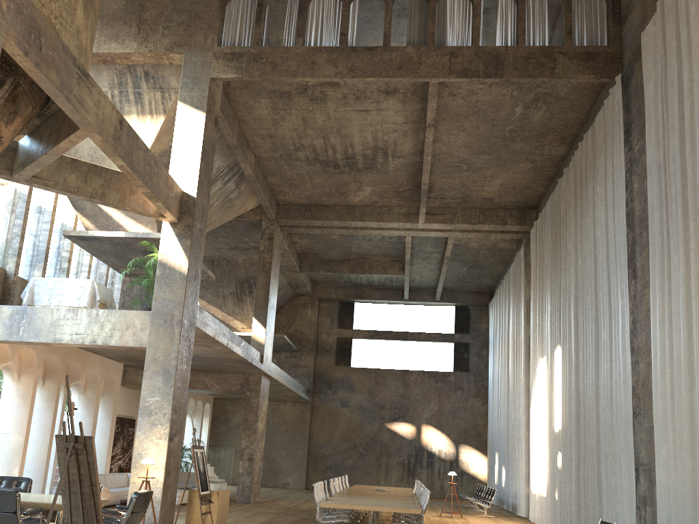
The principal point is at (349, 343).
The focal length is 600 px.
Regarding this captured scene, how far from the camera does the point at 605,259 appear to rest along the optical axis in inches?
441

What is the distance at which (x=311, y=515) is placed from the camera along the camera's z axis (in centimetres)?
1523

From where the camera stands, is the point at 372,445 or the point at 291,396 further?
the point at 372,445

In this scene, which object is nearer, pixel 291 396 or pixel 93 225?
pixel 93 225

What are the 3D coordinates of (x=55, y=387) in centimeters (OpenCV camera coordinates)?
(-716, 108, 1462)

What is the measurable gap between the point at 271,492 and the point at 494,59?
57.0 feet

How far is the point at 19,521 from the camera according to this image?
7.05 m

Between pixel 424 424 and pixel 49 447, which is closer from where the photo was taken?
pixel 49 447

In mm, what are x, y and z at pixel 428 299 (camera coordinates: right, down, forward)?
(3633, -2024, 27642)

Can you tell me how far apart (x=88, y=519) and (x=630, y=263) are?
368 inches

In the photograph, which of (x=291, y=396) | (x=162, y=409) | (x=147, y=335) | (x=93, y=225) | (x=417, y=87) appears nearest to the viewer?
(x=162, y=409)

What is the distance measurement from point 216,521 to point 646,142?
389 inches

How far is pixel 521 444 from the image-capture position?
18.4 metres

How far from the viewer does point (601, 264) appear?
11.5m

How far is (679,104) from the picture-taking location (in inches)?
331

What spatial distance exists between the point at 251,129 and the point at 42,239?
568 centimetres

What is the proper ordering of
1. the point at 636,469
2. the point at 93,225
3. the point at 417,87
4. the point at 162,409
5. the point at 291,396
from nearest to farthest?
1. the point at 636,469
2. the point at 162,409
3. the point at 417,87
4. the point at 93,225
5. the point at 291,396

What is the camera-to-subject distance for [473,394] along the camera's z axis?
27.0 meters

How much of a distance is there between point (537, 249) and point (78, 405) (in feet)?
44.8

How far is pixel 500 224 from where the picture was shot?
1852 cm

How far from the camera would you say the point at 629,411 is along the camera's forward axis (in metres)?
9.89

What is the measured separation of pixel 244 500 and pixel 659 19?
48.9 feet

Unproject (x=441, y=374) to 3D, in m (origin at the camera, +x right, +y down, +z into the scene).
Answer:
(4.17, 1.45, 27.25)
